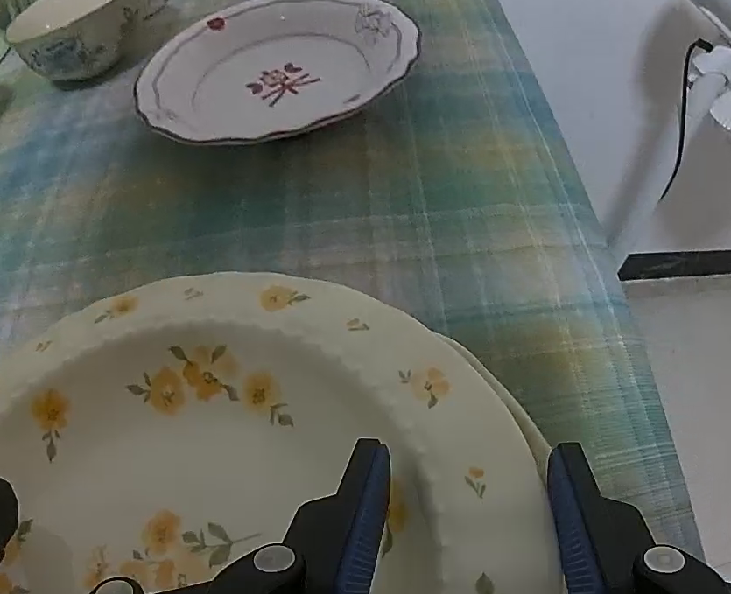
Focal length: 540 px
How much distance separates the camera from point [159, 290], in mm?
approximately 186 mm
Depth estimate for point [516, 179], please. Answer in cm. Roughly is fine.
approximately 27 cm
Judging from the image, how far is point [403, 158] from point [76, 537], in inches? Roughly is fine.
approximately 9 in
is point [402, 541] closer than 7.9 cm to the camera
no
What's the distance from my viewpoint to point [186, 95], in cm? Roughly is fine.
approximately 32 cm
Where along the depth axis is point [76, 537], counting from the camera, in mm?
approximately 142 mm
